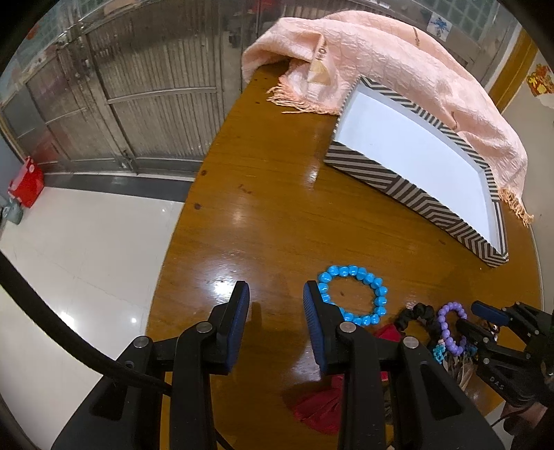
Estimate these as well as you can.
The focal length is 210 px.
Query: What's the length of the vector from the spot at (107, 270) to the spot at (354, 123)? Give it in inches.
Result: 50.7 inches
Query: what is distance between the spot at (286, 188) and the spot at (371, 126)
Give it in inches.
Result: 7.2 inches
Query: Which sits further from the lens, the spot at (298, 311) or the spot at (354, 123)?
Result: the spot at (354, 123)
